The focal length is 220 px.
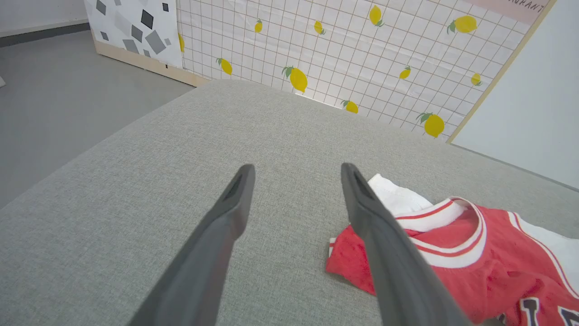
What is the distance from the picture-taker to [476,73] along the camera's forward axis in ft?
2.452

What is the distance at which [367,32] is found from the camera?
0.771m

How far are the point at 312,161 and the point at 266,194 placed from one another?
83 millimetres

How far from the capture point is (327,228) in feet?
0.706

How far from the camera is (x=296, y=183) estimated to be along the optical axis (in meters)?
0.252

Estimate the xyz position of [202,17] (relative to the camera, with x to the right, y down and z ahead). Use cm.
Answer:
(-35.8, -56.2, 89.5)

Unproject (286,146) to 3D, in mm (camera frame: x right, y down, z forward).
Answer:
(-5, -10, 301)

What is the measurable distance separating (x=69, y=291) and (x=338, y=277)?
0.670 feet

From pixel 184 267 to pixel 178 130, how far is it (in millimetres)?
275

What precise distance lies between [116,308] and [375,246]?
0.186 m

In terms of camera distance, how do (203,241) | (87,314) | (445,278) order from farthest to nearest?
(445,278)
(87,314)
(203,241)

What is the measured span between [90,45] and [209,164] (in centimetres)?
166.1

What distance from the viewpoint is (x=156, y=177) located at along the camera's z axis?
230 mm

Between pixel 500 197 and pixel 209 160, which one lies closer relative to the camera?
pixel 209 160

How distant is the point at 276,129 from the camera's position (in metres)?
0.328

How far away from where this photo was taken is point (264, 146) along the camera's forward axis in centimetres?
29.3

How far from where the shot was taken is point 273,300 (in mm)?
165

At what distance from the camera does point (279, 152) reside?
289 mm

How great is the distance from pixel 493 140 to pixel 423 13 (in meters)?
0.752

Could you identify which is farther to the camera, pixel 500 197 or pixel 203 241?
pixel 500 197

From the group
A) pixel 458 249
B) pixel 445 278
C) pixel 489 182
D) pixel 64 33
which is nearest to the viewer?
pixel 445 278

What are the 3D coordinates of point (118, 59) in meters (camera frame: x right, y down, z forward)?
(-0.933, -0.509, 1.162)

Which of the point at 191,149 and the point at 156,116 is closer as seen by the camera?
the point at 191,149
